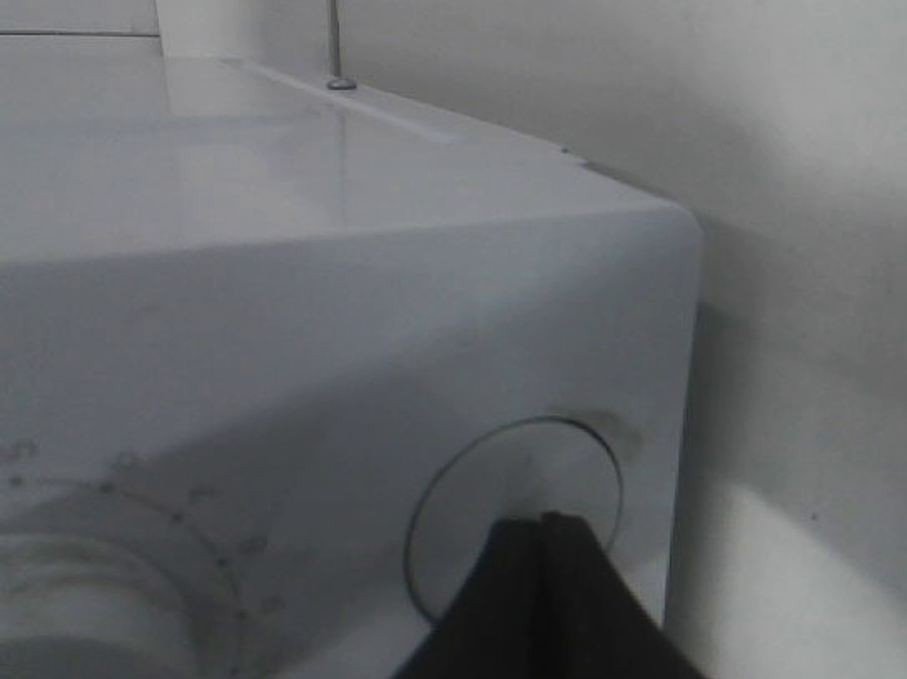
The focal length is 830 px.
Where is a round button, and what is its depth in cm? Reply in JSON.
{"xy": [466, 511], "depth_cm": 11.7}
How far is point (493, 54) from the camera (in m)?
0.21
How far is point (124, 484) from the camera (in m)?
0.09
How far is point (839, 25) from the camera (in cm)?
11.6
